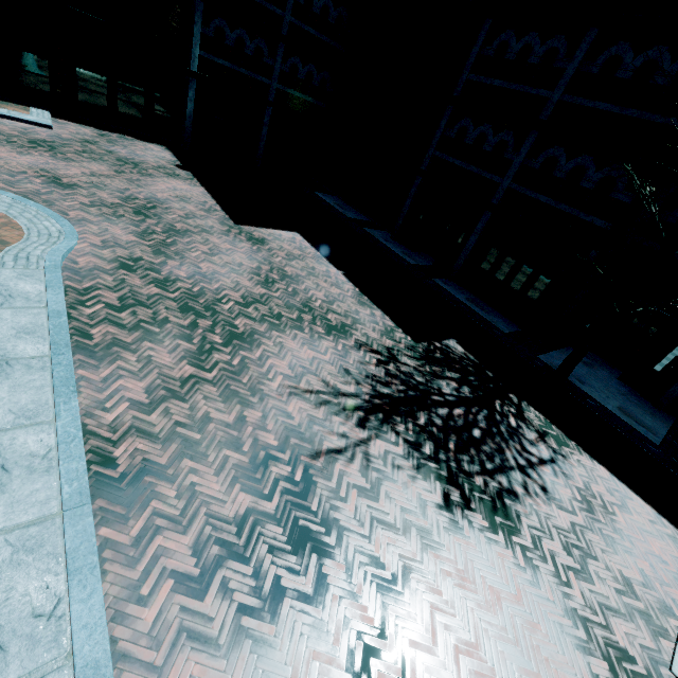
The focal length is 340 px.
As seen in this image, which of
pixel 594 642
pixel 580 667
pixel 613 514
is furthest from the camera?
pixel 613 514

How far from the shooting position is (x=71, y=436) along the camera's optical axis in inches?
160

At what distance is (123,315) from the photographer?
247 inches

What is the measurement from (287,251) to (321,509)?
8813 mm

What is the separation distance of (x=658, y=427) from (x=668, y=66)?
10.0 meters

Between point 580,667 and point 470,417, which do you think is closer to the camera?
point 580,667

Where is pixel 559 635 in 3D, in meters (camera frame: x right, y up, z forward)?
(2.82, -3.78, 4.33)

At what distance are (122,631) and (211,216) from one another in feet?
37.0

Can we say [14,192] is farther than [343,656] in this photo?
Yes

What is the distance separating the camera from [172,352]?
19.6ft

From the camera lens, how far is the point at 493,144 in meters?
12.9

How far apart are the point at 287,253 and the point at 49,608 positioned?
9.93 metres

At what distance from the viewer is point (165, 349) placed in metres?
5.97

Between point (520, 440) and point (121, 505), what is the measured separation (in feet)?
24.2

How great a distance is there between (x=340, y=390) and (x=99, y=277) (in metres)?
5.45

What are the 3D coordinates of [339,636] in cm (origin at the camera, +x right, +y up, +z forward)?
(1, -310, 354)

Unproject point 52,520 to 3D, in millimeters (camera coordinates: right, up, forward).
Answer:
(-2855, -1810, 3377)

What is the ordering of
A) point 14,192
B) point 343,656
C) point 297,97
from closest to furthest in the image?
point 343,656 < point 14,192 < point 297,97

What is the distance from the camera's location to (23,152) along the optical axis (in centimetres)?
1064

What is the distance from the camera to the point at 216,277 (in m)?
8.55

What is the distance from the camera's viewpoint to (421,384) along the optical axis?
7832 millimetres

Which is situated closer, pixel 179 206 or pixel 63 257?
pixel 63 257

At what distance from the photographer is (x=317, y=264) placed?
11484 mm
